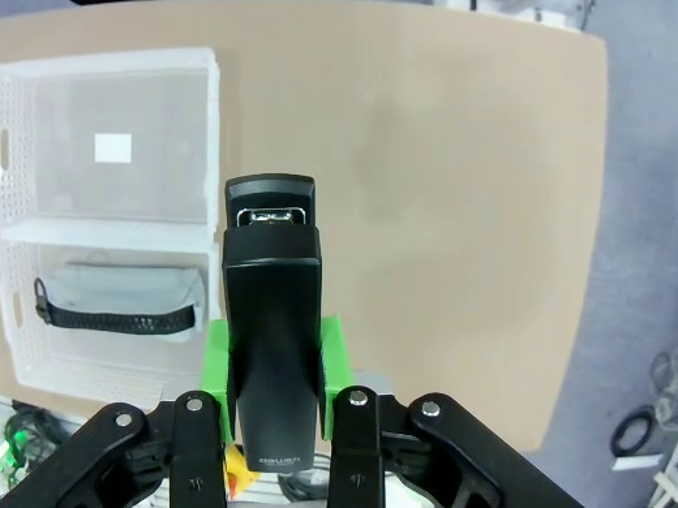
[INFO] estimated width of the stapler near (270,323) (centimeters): 2.5
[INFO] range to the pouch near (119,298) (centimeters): 56.9
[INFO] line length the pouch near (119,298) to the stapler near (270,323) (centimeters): 49.1
